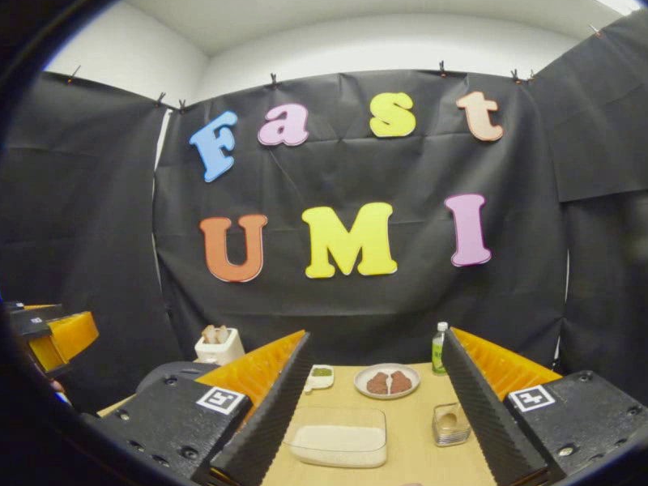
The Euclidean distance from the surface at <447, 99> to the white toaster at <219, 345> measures 145 cm.
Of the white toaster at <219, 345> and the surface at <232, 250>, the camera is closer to the white toaster at <219, 345>.
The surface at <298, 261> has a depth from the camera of 102 cm.
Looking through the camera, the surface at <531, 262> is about 79 cm away.
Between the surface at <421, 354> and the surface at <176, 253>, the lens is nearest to the surface at <421, 354>.
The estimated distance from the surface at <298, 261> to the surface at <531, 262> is 95 cm.
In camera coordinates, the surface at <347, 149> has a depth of 100 cm.
